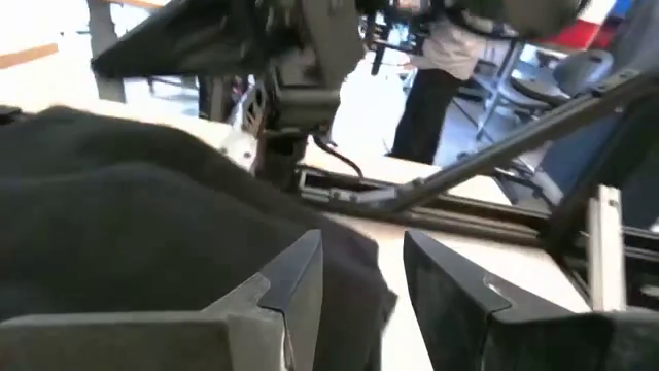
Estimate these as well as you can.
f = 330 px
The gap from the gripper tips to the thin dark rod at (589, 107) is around 35.0 cm.
